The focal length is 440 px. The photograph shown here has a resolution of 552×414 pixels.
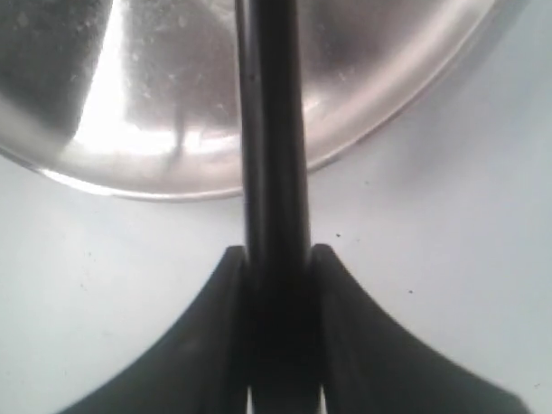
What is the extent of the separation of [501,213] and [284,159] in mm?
116

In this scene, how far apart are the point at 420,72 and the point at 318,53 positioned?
0.04 meters

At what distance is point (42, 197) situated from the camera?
0.691 ft

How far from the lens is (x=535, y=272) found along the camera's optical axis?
0.18m

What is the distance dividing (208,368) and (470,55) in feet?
0.49

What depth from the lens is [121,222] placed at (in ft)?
0.68

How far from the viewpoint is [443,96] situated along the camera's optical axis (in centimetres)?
17.0

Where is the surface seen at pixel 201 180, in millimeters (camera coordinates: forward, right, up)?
(184, -31, 11)

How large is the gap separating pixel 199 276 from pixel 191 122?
0.235 ft

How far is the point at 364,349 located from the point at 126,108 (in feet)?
0.48

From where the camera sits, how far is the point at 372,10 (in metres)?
0.16

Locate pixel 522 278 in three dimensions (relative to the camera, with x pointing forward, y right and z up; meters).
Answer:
(0.181, 0.098, -0.028)

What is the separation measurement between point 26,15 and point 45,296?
132 millimetres

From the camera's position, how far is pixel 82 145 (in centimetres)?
19.0

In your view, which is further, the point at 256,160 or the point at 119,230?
the point at 119,230

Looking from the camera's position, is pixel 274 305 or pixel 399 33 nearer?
pixel 274 305

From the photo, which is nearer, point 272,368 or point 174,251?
point 272,368

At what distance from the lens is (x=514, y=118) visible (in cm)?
17.0

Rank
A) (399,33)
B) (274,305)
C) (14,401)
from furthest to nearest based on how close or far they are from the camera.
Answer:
(14,401)
(399,33)
(274,305)

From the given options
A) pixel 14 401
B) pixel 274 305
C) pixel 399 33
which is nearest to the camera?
pixel 274 305

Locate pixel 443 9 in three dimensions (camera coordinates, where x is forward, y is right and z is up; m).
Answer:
(0.159, 0.060, 0.071)

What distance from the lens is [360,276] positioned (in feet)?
0.63

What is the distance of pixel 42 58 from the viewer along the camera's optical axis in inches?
7.06
